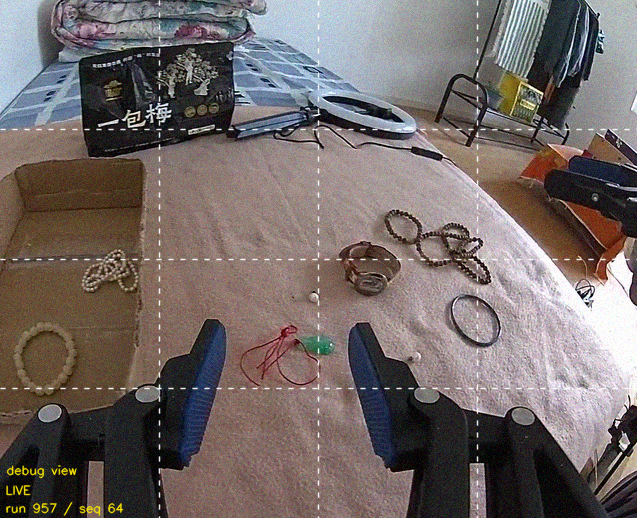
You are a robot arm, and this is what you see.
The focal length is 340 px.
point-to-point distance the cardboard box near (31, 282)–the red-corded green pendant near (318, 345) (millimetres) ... 271
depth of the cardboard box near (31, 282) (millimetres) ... 228
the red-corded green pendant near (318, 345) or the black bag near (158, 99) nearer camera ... red-corded green pendant
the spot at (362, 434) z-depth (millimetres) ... 232
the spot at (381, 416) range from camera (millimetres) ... 78
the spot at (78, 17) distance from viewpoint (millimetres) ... 657
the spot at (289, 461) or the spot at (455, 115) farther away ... spot at (455, 115)
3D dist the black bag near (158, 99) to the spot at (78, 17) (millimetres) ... 785
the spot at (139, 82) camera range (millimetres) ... 370
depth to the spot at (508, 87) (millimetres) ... 1813
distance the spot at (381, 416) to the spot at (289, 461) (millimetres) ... 167
